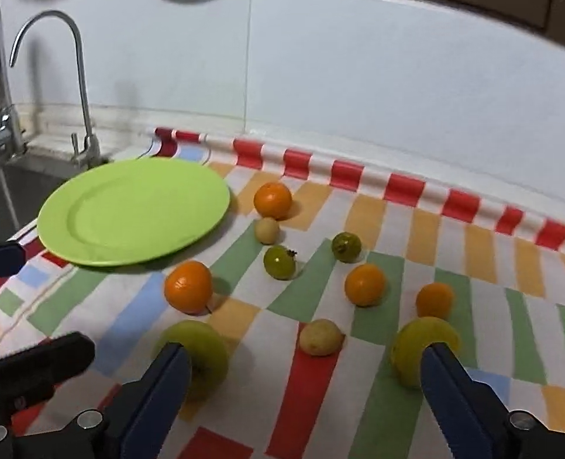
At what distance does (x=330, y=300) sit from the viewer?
0.293 meters

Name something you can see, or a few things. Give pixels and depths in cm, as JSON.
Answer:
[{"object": "lime-green plate", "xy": [134, 210], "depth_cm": 38.0}]

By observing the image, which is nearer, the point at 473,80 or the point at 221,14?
the point at 473,80

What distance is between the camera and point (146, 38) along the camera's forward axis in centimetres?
45.9

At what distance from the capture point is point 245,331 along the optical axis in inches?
10.32

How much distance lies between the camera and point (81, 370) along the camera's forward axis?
0.372ft

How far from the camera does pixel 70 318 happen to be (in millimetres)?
253

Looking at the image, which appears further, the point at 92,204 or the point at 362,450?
the point at 92,204

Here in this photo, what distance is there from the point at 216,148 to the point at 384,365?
0.372 meters

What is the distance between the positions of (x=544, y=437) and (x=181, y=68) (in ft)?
1.771

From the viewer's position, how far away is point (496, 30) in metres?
0.300

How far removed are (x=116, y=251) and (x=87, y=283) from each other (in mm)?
42

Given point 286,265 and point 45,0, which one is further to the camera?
point 45,0

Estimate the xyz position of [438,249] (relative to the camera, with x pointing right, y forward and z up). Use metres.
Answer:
(0.167, 0.361, -0.020)

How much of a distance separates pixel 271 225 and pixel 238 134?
0.197m

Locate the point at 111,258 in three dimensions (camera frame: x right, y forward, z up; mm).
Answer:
(-152, 293, -24)

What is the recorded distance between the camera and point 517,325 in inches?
10.67

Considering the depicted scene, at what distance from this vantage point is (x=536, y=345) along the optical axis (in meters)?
0.251
